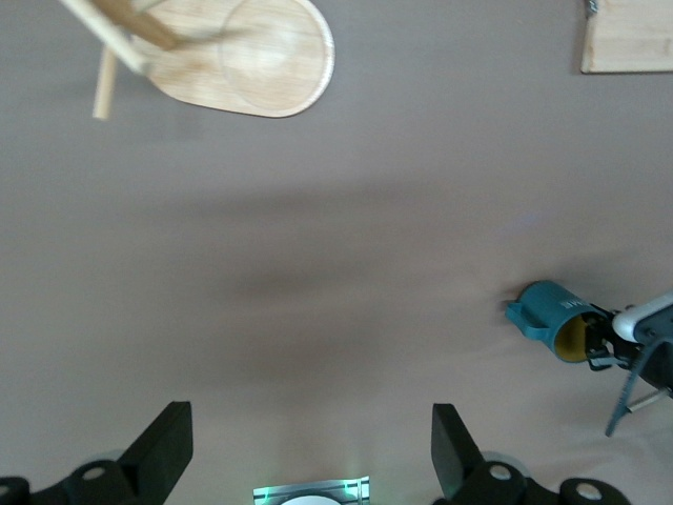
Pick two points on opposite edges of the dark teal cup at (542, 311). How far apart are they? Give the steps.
Physical span ≈ 10.0 cm
Endpoints: (518, 297), (585, 337)
Apparent span = √((585 - 518)² + (337 - 297)²) = 78 px
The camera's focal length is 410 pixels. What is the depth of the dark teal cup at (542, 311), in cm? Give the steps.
Depth = focal length × physical span / apparent span = 410 × 10.0 / 78 = 52.6 cm
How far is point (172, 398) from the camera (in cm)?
60.0
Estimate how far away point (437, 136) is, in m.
0.52
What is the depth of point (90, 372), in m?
0.57
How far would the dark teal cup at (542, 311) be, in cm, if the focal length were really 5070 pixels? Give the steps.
Depth = focal length × physical span / apparent span = 5070 × 10.0 / 78 = 650.0 cm
